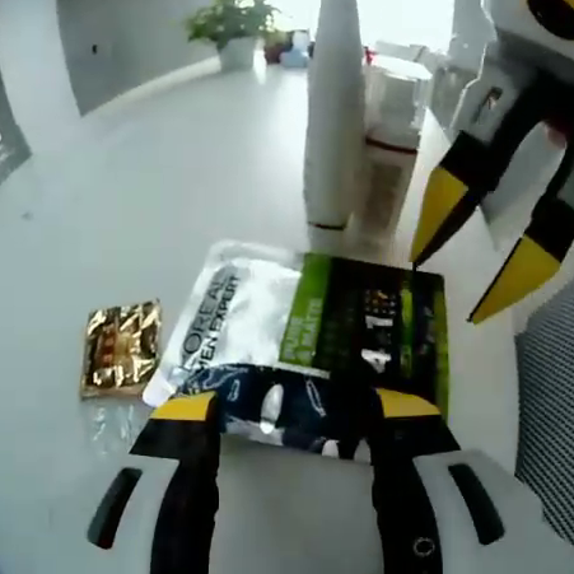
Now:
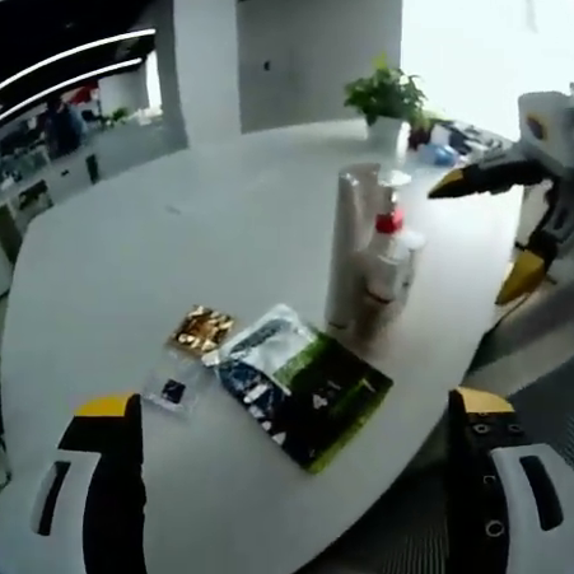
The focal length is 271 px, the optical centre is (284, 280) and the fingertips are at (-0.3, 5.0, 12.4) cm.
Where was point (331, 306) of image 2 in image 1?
[323, 199]
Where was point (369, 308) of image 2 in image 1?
[377, 183]
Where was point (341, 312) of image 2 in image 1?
[338, 203]
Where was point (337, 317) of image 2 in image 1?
[333, 213]
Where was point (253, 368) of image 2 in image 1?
[235, 367]
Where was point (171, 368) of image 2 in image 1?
[109, 441]
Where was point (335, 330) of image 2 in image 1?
[330, 236]
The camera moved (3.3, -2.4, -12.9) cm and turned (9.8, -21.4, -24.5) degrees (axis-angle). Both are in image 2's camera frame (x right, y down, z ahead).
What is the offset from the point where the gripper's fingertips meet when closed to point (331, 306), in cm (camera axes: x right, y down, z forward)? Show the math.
Match in image 1: (323, 199)
Lens distortion: small
With the camera's turn undone = (323, 199) rotated by (-9.8, 21.4, 24.5) degrees = (457, 287)
Disparity in x = 457 - 331 = 126 px
Pixels from centre = 457 - 284 = 173 px
Depth = (focal length * move right - pixels from centre * move ahead) / disparity = (271 * 3.3 - 173 * (-12.9)) / 126 = (894.3 - (-2231.7)) / 126 = 3126 / 126 = 24.8 cm
Right of the camera = (x - centre x) * depth / focal length = (331 - 284) * 24.8 / 271 = 4.3 cm
Down from the camera = (y - centre y) * depth / focal length = (306 - 280) * 24.8 / 271 = 2.4 cm
From the fingertips = (right, down, depth) - fingertips = (4.3, 2.4, 24.8) - (-0.3, 5.0, 12.4) = (4.6, -2.6, 12.4) cm
Between the fingers? no
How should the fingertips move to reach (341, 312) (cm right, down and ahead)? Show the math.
Match in image 1: (338, 203)
Lens distortion: small
With the camera's turn undone = (338, 203) rotated by (-9.8, 21.4, 24.5) degrees = (475, 298)
Disparity in x = 475 - 341 = 134 px
Pixels from centre = 475 - 284 = 191 px
Depth = (focal length * move right - pixels from centre * move ahead) / disparity = (271 * 3.3 - 191 * (-12.9)) / 134 = (894.3 - (-2463.9)) / 134 = 3358.2 / 134 = 25.1 cm
Right of the camera ~ 5.4 cm
Down from the camera ~ 3.0 cm
From the fingertips = (right, down, depth) - fingertips = (5.4, 3.0, 25.1) - (-0.3, 5.0, 12.4) = (5.7, -2.0, 12.7) cm
Between the fingers? no
